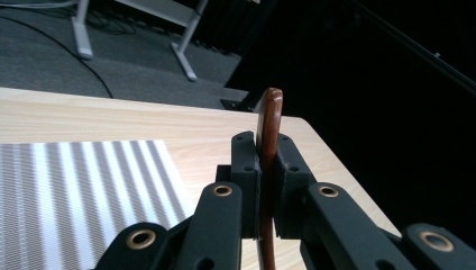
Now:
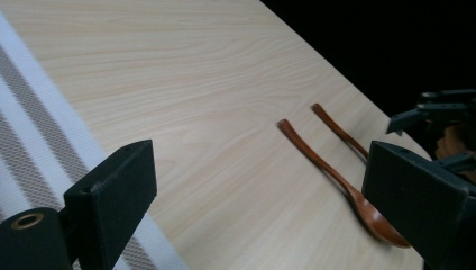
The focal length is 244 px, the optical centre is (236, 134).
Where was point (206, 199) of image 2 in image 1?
out of view
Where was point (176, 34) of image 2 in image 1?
hidden
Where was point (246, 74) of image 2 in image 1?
hidden
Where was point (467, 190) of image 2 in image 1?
on the gripper
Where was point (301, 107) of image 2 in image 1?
out of view
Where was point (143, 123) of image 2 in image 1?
out of view
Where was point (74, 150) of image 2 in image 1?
out of view
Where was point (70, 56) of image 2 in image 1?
hidden
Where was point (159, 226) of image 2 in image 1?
out of view
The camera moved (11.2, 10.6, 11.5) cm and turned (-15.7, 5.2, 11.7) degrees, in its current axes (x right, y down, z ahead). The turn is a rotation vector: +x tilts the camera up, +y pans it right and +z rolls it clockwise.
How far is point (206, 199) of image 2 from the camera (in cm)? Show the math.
Match in image 1: out of view, so can't triangulate
Depth ~ 18.8 cm
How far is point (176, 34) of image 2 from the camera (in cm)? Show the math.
Match in image 1: hidden, so can't triangulate
Depth ~ 31.7 cm
